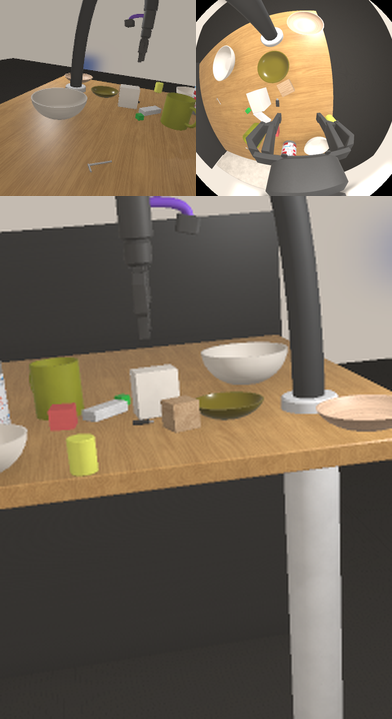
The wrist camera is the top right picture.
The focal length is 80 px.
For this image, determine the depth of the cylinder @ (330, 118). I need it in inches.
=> 10.6 inches.
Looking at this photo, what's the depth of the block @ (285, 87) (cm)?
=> 23.8 centimeters.
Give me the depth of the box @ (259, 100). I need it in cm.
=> 21.7 centimeters.
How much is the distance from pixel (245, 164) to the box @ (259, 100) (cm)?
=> 66.7 centimeters.
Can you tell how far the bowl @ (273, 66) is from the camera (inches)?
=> 10.2 inches.
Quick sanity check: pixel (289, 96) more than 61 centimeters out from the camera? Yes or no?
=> No.
